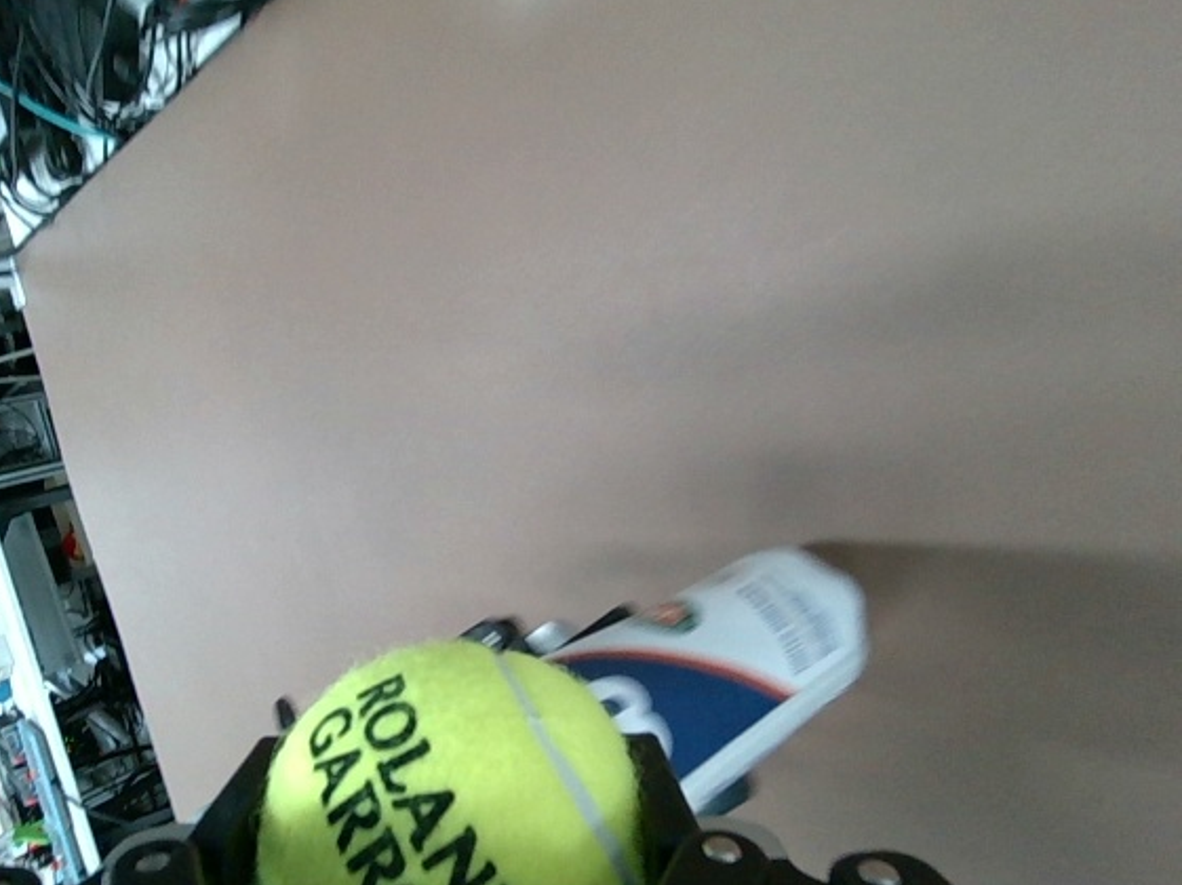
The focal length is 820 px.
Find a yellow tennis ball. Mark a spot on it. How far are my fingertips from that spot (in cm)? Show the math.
Where the fingertips would meet: at (458, 765), depth ≈ 16.4 cm
Yellow tennis ball: at (449, 818), depth ≈ 11.1 cm
Ahead = object depth - fingertip depth = 11.1 - 16.4 = -5.3 cm
Right of the fingertips ≈ 0.2 cm
Down from the fingertips ≈ -1.2 cm
Distance = sqrt(ahead^2 + right^2 + down^2) = sqrt((-5.3)^2 + 0.2^2 + (-1.2)^2) = 5.4 cm
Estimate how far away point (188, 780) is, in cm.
119.3
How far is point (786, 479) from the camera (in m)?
0.378
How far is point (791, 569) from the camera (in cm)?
34.8
